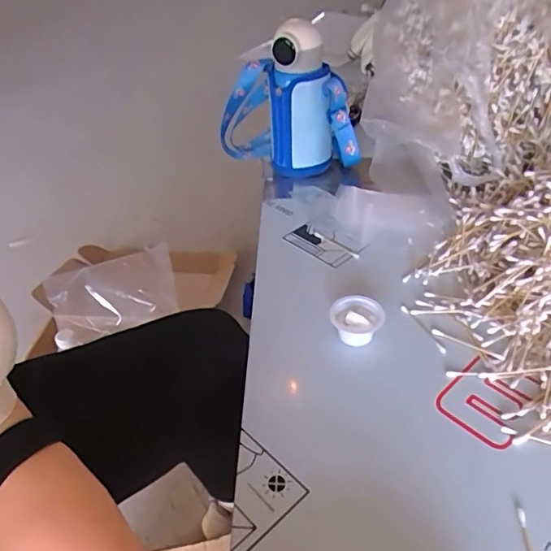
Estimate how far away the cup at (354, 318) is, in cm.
53.6
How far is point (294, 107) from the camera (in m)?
0.725
